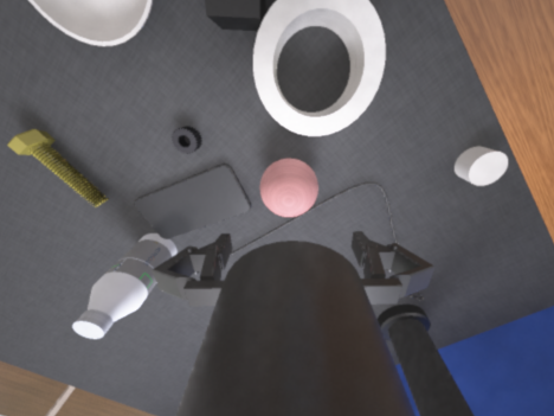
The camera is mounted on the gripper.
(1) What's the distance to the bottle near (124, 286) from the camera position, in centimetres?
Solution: Estimated at 25.4 cm.
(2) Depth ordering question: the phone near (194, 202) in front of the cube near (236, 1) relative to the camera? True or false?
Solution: false
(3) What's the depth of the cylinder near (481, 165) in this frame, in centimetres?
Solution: 22.2 cm from the camera.
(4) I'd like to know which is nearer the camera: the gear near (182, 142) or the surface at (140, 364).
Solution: Going with the gear near (182, 142).
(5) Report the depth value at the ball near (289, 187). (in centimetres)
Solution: The camera is 20.8 cm from the ball near (289, 187).
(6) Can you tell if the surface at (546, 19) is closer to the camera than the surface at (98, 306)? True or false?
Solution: false
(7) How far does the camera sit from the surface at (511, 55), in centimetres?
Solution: 66.9 cm, roughly.
